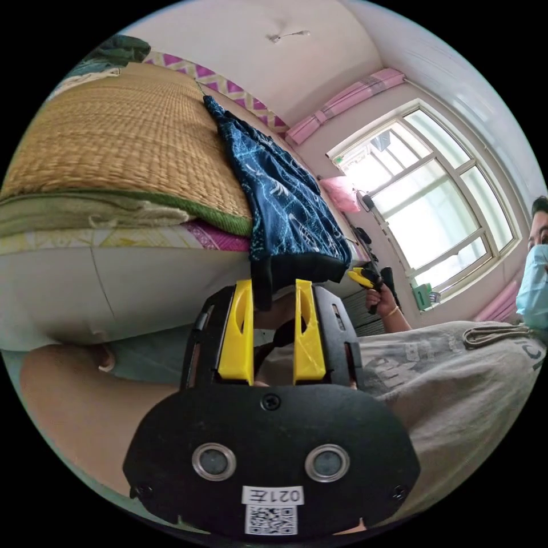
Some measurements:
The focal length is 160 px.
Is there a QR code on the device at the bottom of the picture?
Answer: Yes, there is a QR code on a white label on the device.
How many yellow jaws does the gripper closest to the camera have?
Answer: Two
What's the camera depth reading for the surface at 410,201? (in m) Round it. Digits only.
Answer: 1.7
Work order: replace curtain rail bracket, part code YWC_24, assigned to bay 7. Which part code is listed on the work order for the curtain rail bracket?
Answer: The part code listed is YWC_24.
What's the distance between the spot at 341,193 and the surface at 320,243? (in m) Round it. Digits only.
Answer: 1.4
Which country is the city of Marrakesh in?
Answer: Morocco
Work out how far the surface at 361,145 is from the surface at 291,134. (in m) Round it. Digits only.
Answer: 1.3
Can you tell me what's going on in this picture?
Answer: A fisheye view from a black gripper with yellow jaws shows it next to a dark blue patterned piece of fabric hanging over the edge of a bed with a woven mat, while a person sits nearby in a bright room.
